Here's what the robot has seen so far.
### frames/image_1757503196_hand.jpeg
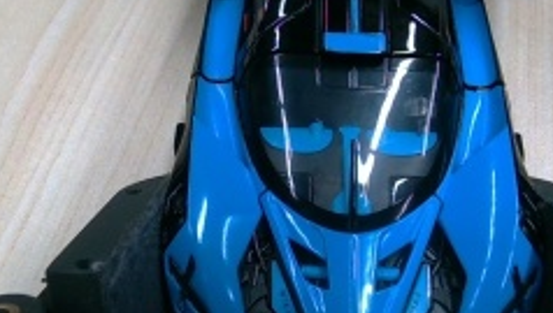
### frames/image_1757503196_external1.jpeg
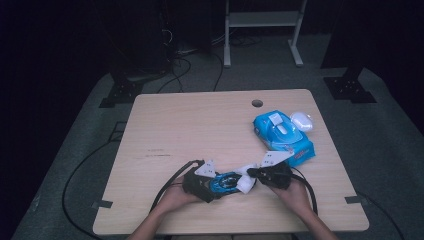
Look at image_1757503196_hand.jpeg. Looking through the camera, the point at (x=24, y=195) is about 118 mm away.
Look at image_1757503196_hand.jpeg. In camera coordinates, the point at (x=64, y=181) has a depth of 120 mm.
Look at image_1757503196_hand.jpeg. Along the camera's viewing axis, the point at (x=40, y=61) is 138 mm out.
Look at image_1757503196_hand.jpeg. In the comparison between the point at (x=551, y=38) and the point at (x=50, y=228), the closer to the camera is the point at (x=50, y=228).
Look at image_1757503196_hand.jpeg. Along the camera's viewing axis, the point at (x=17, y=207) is 117 mm out.
